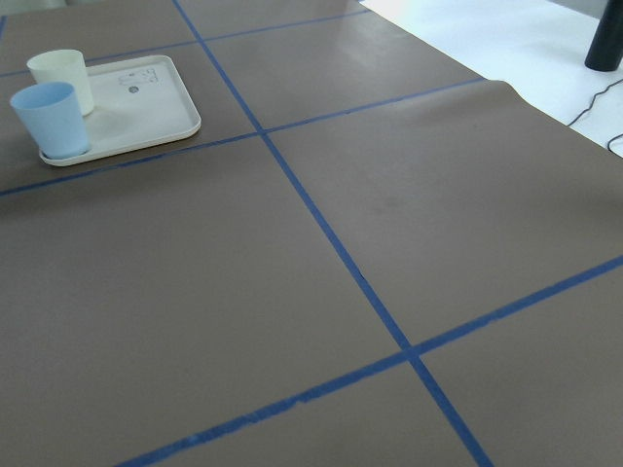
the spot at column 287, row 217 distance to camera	51.6 centimeters
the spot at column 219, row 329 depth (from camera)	40.5 centimeters
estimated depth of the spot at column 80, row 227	51.4 centimeters
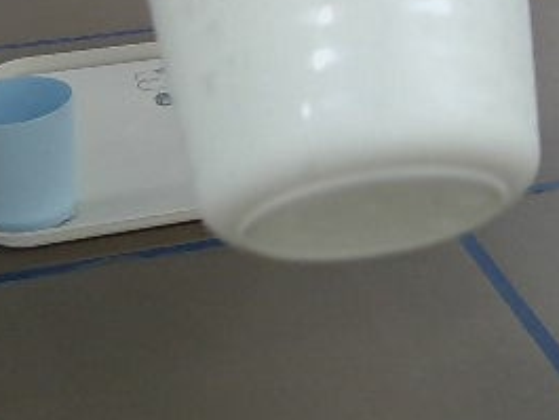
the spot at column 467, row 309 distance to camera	54.3 centimeters
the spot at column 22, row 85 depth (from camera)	63.5 centimeters
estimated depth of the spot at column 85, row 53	87.5 centimeters
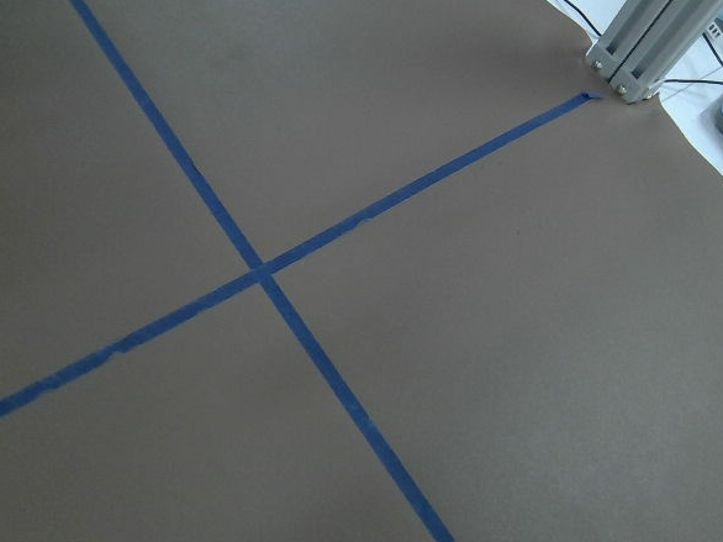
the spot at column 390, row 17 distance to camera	52.0 centimeters
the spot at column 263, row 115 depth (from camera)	44.5 centimeters
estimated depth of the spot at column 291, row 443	34.1 centimeters
